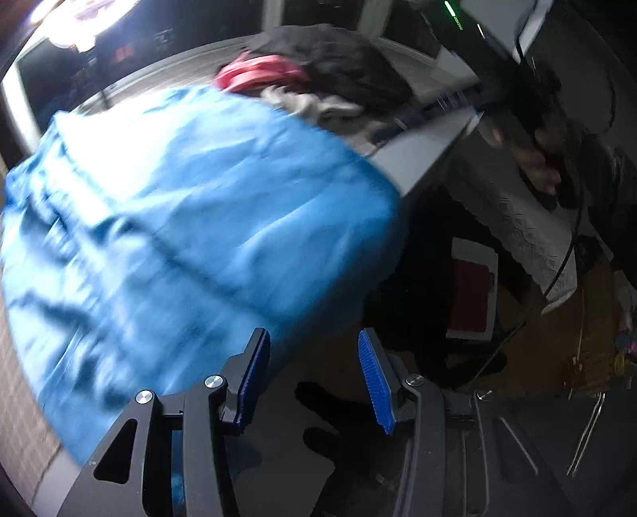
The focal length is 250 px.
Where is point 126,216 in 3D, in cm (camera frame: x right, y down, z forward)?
(-17.4, -4.7, 17.3)

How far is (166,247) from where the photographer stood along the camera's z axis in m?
0.169

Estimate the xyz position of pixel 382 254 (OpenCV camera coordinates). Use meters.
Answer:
(0.060, -0.012, 0.216)

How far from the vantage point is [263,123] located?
8.91 inches

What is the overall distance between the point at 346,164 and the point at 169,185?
0.168 meters

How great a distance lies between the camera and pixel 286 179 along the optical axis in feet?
0.661

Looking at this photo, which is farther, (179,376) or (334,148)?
(334,148)

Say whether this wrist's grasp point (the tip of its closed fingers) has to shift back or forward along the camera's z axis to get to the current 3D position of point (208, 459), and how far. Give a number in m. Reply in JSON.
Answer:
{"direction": "back", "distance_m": 0.089}

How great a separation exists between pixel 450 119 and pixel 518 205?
1.234 feet

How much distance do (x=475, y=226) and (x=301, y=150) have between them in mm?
690

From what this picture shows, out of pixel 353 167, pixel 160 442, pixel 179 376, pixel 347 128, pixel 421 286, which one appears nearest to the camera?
pixel 160 442

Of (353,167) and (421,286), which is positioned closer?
(353,167)

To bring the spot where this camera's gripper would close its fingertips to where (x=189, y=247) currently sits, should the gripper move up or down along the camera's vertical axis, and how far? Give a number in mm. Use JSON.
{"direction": "up", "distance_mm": 51}

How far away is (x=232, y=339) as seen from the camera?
15.5 cm

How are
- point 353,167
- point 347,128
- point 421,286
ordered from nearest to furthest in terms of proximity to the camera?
point 353,167 < point 347,128 < point 421,286

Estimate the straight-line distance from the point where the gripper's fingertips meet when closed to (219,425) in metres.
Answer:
0.079

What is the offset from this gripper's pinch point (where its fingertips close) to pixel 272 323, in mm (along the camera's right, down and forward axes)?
(-30, 3, 33)

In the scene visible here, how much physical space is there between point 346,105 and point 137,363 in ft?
1.226

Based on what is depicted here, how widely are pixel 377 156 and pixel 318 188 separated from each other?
0.126 metres

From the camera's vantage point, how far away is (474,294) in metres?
0.562

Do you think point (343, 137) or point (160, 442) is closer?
point (160, 442)

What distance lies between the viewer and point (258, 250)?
0.584 feet

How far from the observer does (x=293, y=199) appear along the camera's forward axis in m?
0.196

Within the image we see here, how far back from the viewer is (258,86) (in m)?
0.273

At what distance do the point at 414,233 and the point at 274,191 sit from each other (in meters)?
0.507

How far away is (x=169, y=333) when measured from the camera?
0.147 m

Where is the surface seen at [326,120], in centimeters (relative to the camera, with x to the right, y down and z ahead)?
(1.4, -19.0, 27.4)
